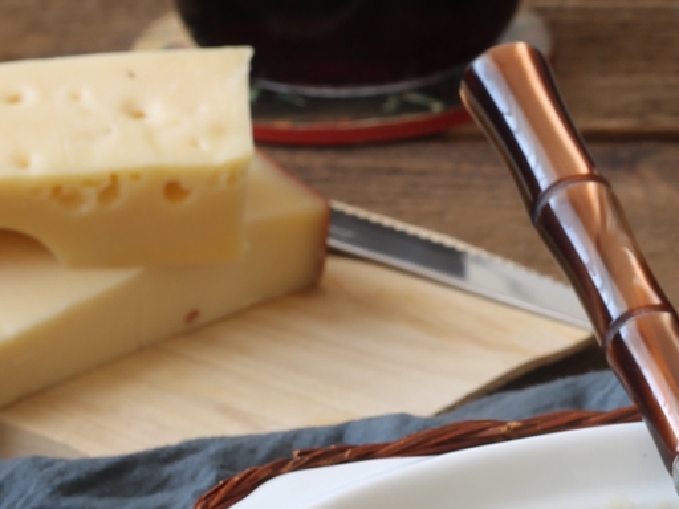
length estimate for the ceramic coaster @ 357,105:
5.0 in
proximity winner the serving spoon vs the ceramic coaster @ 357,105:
the serving spoon
